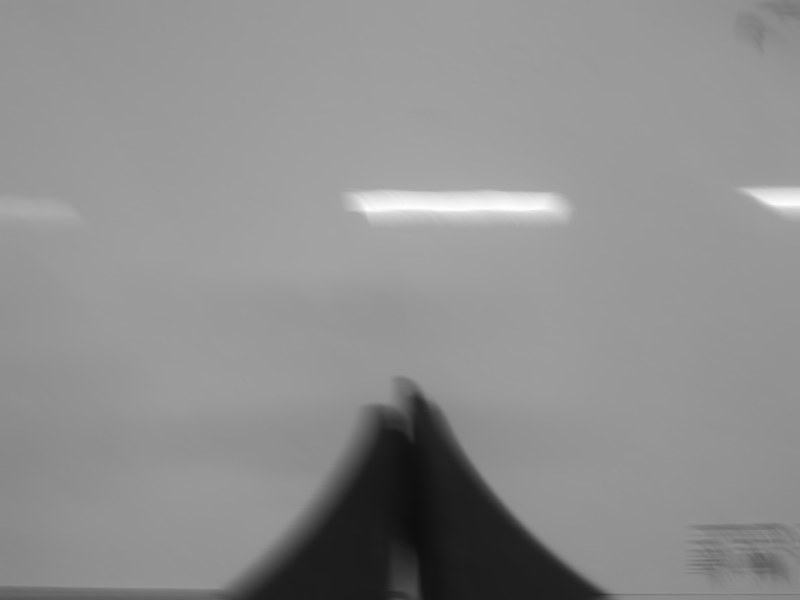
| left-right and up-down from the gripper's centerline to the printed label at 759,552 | 18.3 centimeters to the right, then 17.1 centimeters down |
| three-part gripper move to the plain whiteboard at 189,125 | 10.9 centimeters to the left, then 3.7 centimeters up, then 22.3 centimeters forward |
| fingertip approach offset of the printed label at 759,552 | 15.5 centimeters |
